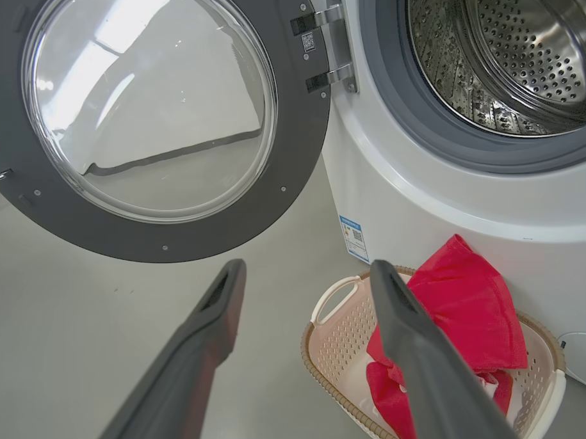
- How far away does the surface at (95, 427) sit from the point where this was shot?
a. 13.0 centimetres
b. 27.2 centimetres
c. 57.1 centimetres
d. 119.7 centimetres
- c. 57.1 centimetres
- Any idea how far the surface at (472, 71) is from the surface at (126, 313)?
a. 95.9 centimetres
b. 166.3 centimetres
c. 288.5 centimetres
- a. 95.9 centimetres
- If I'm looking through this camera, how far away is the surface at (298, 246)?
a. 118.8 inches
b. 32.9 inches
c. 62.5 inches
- b. 32.9 inches
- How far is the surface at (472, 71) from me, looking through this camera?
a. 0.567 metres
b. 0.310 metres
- a. 0.567 metres
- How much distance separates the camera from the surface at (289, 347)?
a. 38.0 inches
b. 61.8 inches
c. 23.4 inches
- c. 23.4 inches
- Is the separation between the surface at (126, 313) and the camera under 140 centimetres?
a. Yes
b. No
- a. Yes
